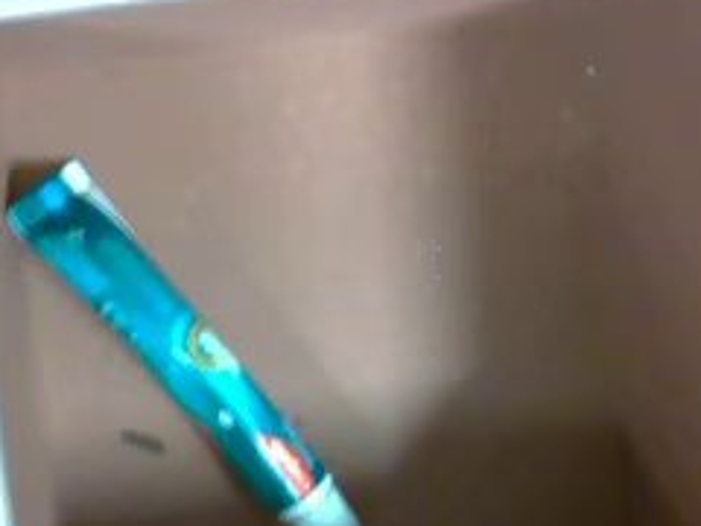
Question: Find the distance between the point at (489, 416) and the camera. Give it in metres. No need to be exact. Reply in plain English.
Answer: The point at (489, 416) is at a depth of 0.32 meters.

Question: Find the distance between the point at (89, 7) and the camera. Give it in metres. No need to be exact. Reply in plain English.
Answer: The point at (89, 7) is at a depth of 0.21 meters.

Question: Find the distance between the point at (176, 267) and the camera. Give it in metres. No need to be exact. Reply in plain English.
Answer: The point at (176, 267) is at a depth of 0.30 meters.

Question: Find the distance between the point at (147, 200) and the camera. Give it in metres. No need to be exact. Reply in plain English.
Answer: The point at (147, 200) is at a depth of 0.30 meters.

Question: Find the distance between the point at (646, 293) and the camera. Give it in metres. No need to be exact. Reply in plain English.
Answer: The point at (646, 293) is at a depth of 0.30 meters.

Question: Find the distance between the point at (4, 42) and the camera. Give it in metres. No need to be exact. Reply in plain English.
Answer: The point at (4, 42) is at a depth of 0.23 meters.

